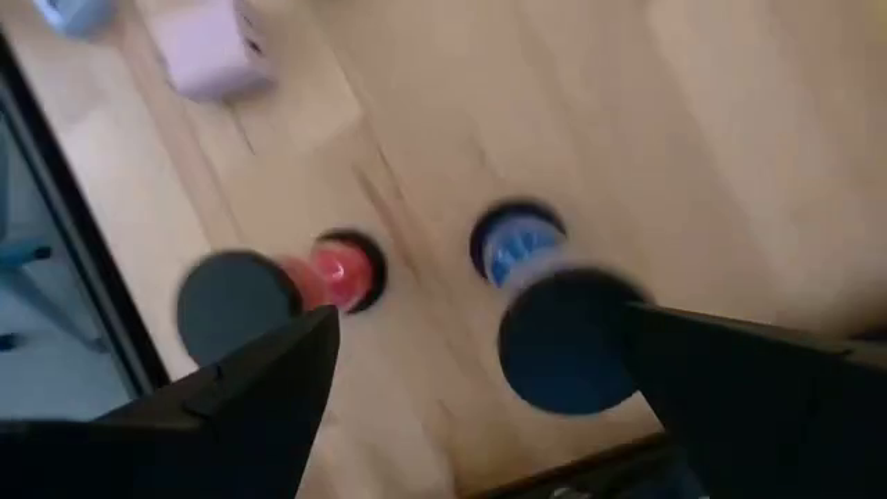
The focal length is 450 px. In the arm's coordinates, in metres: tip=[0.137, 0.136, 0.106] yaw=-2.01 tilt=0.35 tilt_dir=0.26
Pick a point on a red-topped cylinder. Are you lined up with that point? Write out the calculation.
Red-topped cylinder: at (336, 272)
Going straight down, the gripper lands at: (518, 263)
Gap right in the picture ≈ -0.077 m
Gap up in the picture ≈ -0.001 m
Picture right, in the arm's axes = (cos(yaw), sin(yaw)) = (cos(-2.01), sin(-2.01)) = (-0.425, -0.905)
Picture up, in the arm's axes = (-sin(yaw), cos(yaw)) = (0.905, -0.425)
Move = gap right * picture right + gap up * picture up = -0.077 * (-0.425, -0.905) + (-0.001) * (0.905, -0.425) = (0.032, 0.070) m
New position = tip + move = (0.137, 0.136) + (0.032, 0.070) = (0.169, 0.206) m
Length of the move = sqrt(0.032^2 + 0.070^2) = 0.077 m
Lined up (within 0.02 m)? 0.077 >= 0.02, so no
